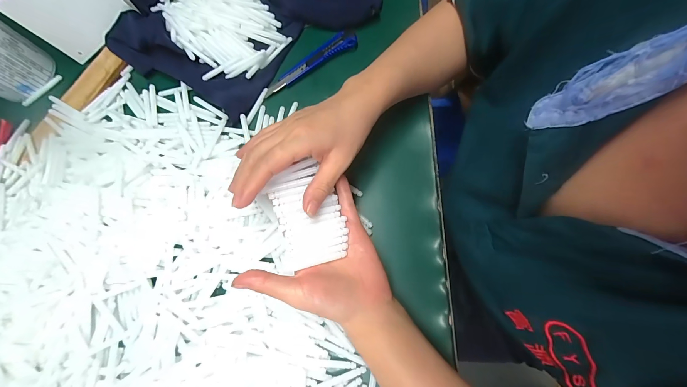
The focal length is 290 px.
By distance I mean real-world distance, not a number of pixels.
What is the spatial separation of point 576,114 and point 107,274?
16.53 inches

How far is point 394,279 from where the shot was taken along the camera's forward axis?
31.3 centimetres

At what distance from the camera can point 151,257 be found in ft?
1.00

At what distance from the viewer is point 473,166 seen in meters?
0.27

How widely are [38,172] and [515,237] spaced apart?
491 mm

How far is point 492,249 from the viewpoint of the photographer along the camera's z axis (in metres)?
0.25

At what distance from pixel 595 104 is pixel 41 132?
0.53 meters

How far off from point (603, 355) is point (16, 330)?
0.47 metres

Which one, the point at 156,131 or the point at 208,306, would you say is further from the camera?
the point at 156,131

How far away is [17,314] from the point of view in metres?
0.28

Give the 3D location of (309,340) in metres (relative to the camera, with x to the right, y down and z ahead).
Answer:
(-0.033, 0.141, 0.282)

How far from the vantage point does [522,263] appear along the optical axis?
225 millimetres

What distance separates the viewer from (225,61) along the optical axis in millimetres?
368

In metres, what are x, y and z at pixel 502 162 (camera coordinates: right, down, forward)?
(0.131, -0.026, 0.242)

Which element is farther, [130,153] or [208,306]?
[130,153]

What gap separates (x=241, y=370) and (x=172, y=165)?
0.23 metres

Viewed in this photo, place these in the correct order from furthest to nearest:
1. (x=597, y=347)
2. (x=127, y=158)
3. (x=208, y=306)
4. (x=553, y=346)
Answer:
(x=127, y=158), (x=208, y=306), (x=553, y=346), (x=597, y=347)

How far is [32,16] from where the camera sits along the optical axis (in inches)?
13.32

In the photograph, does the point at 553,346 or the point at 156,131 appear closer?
the point at 553,346

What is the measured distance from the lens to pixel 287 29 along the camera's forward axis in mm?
381

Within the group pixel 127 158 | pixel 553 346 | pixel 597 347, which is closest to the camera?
pixel 597 347

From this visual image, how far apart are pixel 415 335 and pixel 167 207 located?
28.1cm

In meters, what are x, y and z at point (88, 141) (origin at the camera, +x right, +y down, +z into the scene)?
(-0.298, -0.061, 0.341)
